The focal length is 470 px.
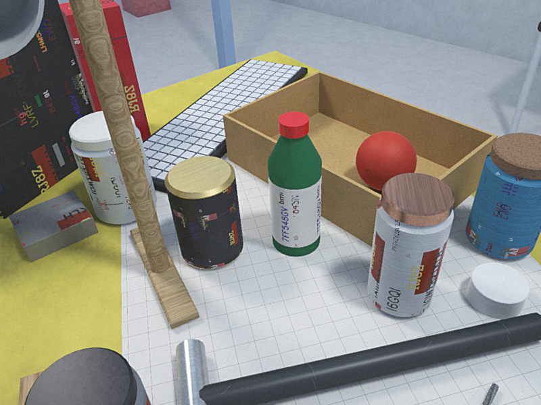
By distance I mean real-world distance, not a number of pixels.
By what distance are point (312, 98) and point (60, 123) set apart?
15.23 inches

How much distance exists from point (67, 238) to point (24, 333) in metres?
0.13

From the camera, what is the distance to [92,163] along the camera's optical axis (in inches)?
21.07

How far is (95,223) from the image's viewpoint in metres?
0.58

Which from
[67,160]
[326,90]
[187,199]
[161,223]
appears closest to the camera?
[187,199]

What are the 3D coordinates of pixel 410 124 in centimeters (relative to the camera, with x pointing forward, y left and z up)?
(66.8, -20.0, 11.1)

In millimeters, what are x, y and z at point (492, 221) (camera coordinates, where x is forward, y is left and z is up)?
(496, -235, -20)

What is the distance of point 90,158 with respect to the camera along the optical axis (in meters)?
0.53

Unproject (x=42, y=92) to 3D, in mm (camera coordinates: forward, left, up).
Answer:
(621, 302, 146)

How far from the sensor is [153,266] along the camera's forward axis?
0.51 m

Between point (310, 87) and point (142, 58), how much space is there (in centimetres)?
227.7

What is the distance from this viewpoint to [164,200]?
635 mm

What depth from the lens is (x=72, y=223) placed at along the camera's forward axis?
1.862 feet

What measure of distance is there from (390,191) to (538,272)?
0.741ft

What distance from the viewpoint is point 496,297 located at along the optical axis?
45.1 centimetres

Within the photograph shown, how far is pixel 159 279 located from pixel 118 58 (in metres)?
0.35

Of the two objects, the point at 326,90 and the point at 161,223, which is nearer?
the point at 161,223

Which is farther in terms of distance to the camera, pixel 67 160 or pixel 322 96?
pixel 322 96

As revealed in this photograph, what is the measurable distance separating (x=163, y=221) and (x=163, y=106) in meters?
0.33

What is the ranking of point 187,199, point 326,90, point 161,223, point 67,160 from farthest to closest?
point 326,90
point 67,160
point 161,223
point 187,199

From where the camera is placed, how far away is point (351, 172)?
0.66 meters

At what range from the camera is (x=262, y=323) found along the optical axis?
47.1 cm
